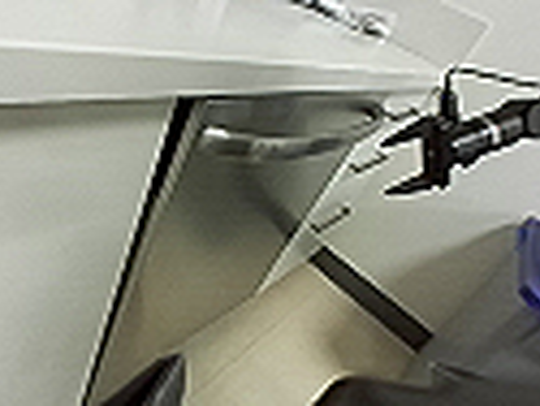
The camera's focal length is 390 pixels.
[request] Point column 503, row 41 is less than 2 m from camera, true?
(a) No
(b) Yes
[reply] (b)
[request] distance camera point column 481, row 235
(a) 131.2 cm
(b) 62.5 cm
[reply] (a)
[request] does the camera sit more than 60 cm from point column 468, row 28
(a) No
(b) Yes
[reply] (b)
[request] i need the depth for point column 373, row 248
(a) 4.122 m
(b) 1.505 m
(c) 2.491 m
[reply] (b)
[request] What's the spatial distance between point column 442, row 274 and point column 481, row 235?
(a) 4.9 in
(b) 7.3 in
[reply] (b)
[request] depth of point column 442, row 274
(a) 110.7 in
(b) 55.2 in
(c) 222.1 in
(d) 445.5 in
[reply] (b)
